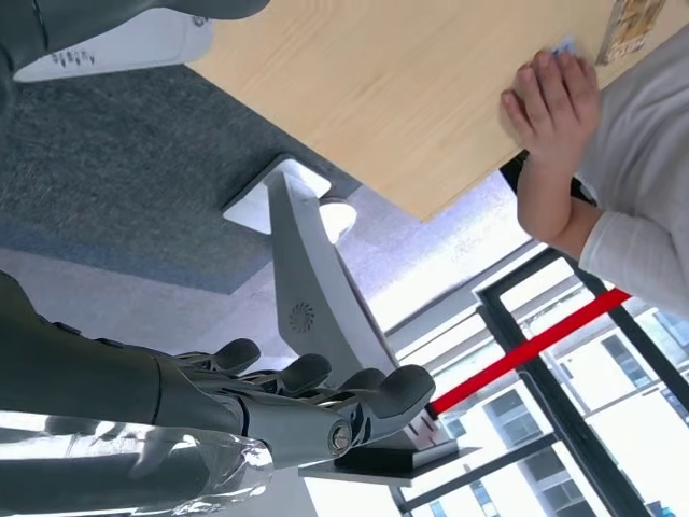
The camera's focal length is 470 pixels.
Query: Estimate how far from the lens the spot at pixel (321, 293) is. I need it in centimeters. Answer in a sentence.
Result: The z-distance from the camera to the spot at pixel (321, 293) is 135.8 centimeters.
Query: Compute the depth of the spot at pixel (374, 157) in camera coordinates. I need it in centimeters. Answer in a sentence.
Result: In camera coordinates, the spot at pixel (374, 157) has a depth of 51.4 centimeters.
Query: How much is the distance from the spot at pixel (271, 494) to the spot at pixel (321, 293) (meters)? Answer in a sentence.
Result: The estimated distance from the spot at pixel (321, 293) to the spot at pixel (271, 494) is 2.164 meters.
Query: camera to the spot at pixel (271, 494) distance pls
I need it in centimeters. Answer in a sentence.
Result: From the lens, the spot at pixel (271, 494) is about 293.6 centimeters away.
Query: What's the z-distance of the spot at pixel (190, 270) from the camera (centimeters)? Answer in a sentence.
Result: Seen from the camera, the spot at pixel (190, 270) lies at a depth of 180.6 centimeters.
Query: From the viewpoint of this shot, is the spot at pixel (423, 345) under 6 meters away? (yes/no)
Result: Yes
